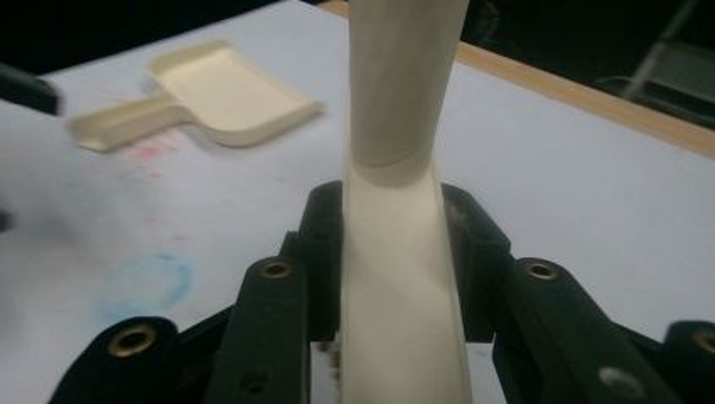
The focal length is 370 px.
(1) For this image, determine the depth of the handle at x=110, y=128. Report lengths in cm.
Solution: 28.6 centimeters
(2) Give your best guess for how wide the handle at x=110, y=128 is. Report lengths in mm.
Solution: 29 millimeters
